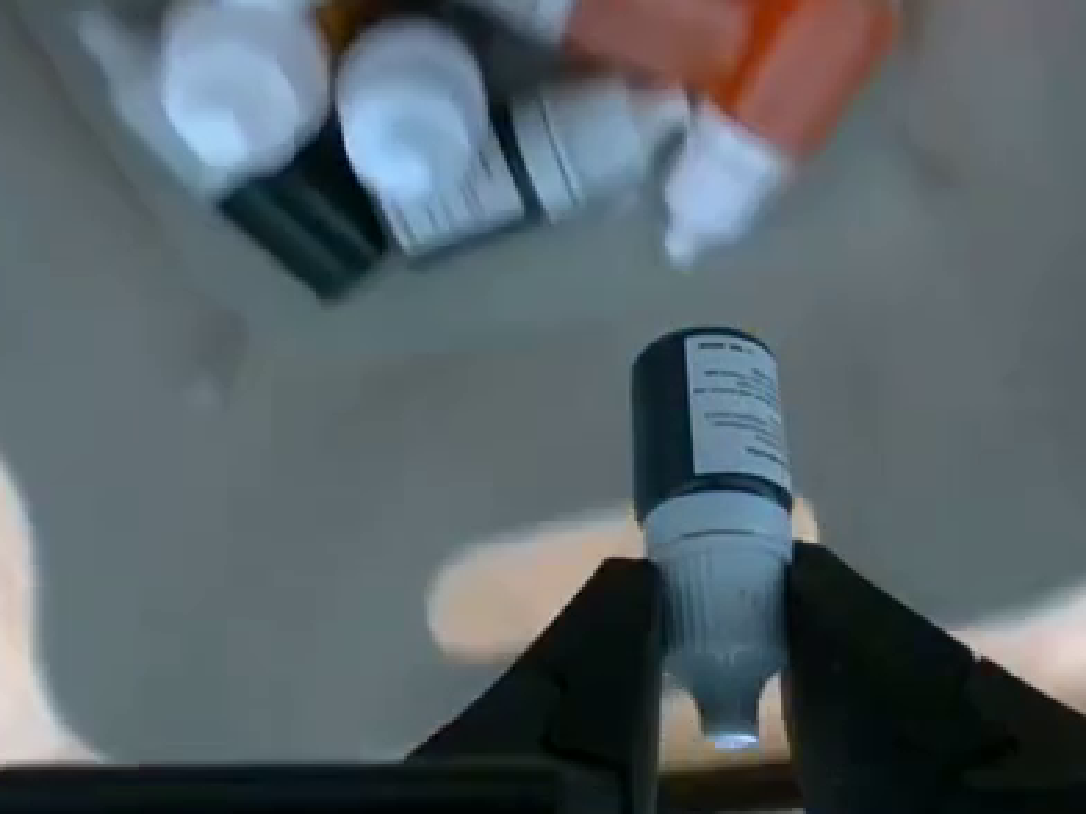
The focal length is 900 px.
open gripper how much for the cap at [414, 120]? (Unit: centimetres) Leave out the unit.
1.9

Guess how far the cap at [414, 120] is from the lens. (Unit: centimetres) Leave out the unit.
12.0

